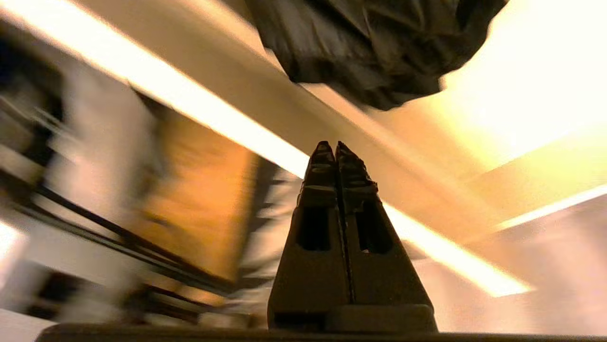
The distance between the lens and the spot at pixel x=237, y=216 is 943mm.
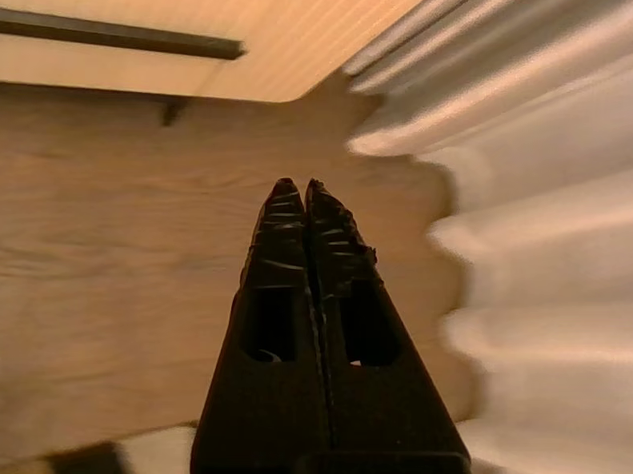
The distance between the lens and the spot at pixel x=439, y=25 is 841mm.
